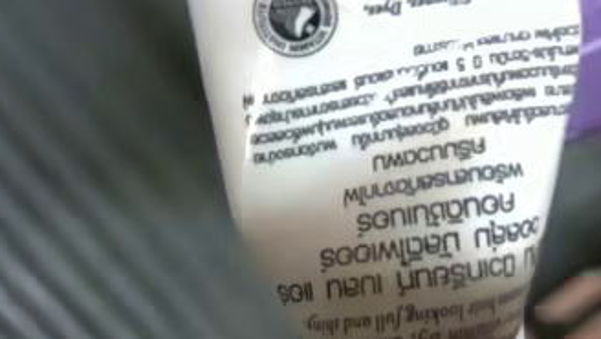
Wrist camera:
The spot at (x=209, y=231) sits 23 centimetres from the camera.
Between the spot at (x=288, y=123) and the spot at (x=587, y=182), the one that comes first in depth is the spot at (x=288, y=123).
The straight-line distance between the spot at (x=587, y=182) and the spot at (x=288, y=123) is 19 centimetres.
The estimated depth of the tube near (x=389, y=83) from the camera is 7 centimetres.
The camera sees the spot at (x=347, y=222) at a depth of 7 centimetres.
